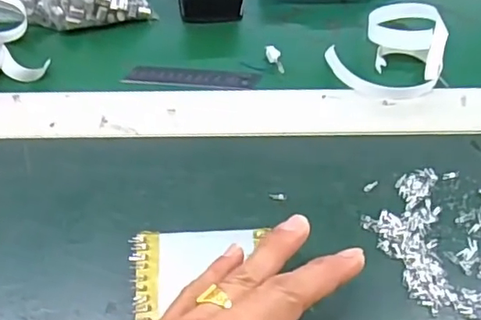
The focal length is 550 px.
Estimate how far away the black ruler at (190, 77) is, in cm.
41.8
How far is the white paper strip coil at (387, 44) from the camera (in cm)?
40.6
